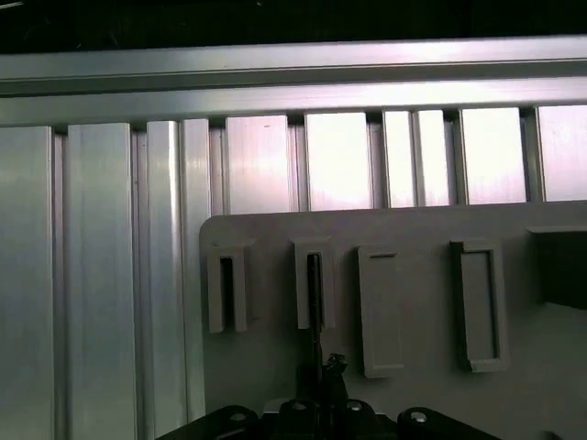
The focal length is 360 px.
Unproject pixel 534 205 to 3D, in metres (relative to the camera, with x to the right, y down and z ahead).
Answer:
(0.118, -0.009, 0.176)

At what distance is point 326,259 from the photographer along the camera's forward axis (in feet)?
0.519

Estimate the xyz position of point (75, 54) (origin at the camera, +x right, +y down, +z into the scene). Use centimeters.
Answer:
(-10.9, -8.5, 17.9)

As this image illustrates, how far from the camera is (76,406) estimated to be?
171 mm

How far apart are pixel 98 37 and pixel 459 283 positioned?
1.057 m

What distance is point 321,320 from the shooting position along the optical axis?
0.156 m

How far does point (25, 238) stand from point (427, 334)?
20.0 centimetres

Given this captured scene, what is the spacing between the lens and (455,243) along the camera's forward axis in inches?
6.68

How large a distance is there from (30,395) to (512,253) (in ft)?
0.791

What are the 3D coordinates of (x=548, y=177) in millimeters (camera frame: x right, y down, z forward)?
(129, -24, 182)

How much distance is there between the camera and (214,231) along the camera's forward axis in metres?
0.172

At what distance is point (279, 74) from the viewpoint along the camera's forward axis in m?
0.181

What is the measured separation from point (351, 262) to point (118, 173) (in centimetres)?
12.2

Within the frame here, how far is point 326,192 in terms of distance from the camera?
0.179 metres

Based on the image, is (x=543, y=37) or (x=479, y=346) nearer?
(x=479, y=346)

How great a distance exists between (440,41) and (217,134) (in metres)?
0.123

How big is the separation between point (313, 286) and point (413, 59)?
0.125 m

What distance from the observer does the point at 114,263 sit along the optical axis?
175 millimetres

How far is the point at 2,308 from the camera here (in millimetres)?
173
